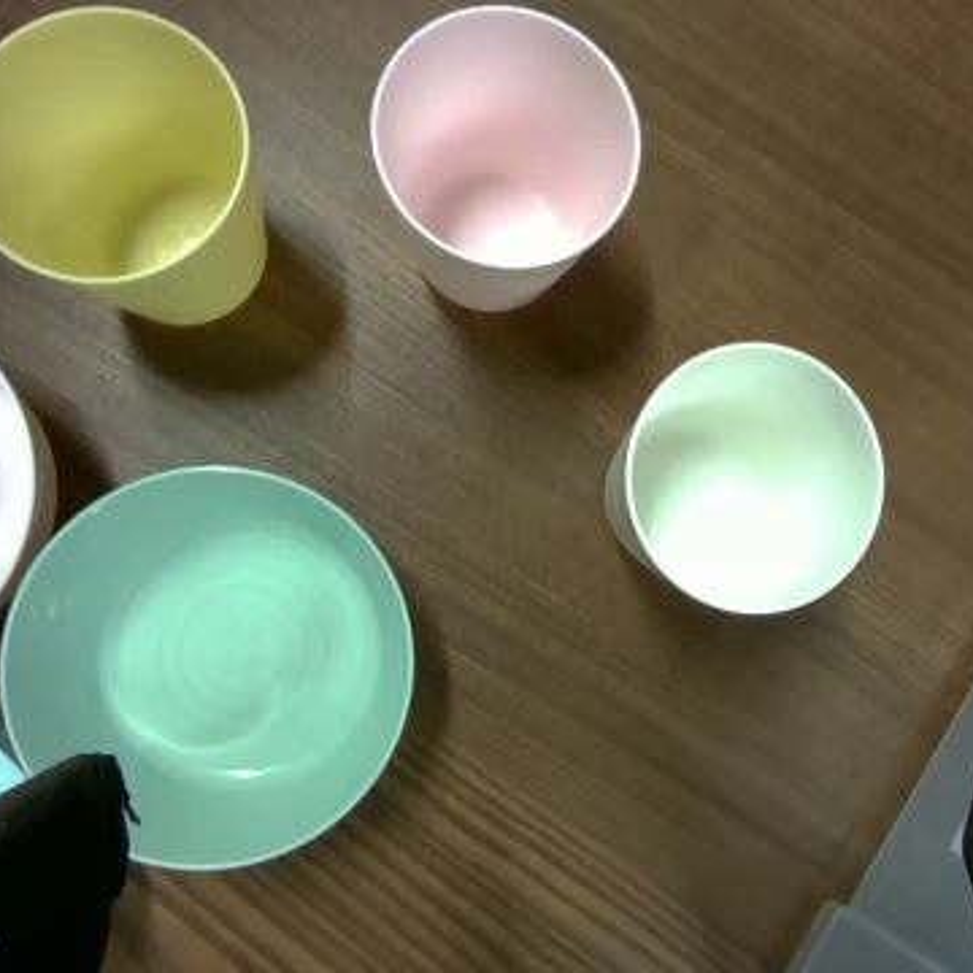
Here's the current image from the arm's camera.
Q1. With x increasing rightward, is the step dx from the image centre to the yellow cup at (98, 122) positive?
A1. no

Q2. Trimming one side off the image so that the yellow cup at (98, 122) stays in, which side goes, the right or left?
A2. right

